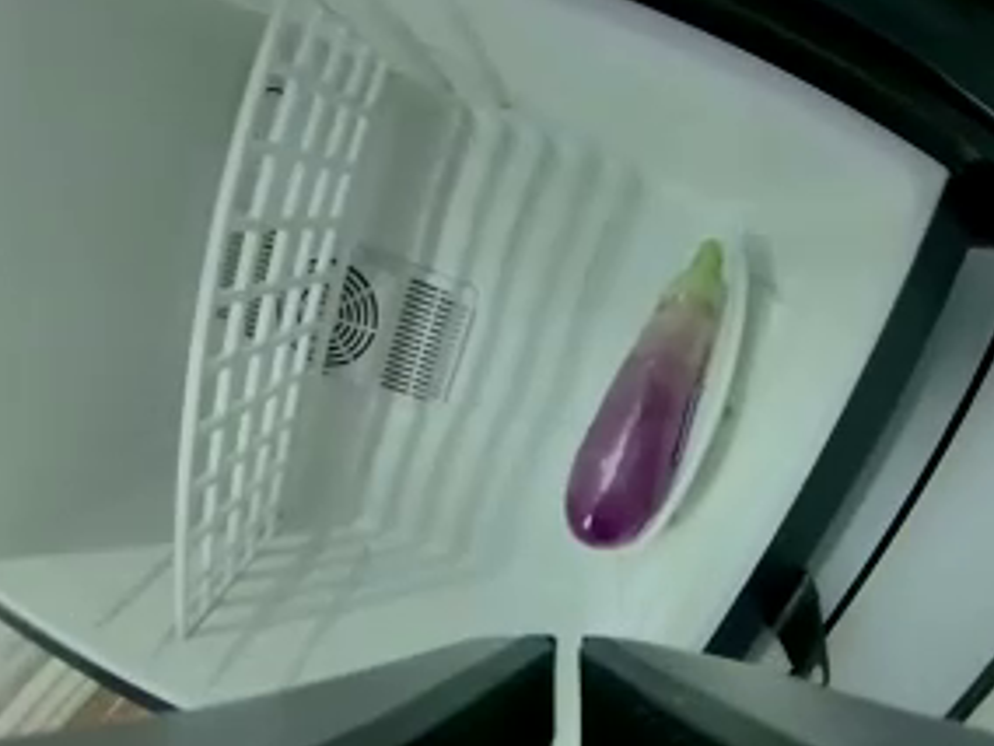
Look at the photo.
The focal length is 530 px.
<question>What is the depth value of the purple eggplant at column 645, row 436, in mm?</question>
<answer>260</answer>
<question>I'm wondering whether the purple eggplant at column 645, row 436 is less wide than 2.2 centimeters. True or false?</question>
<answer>false</answer>
